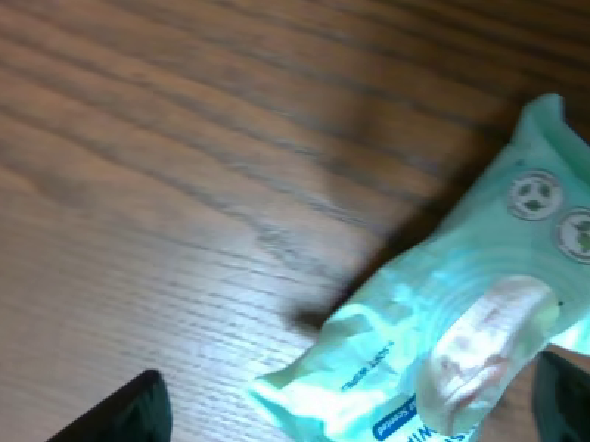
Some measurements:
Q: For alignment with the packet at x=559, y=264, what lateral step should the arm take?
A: 5 cm right
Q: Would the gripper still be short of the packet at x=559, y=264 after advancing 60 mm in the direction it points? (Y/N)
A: N
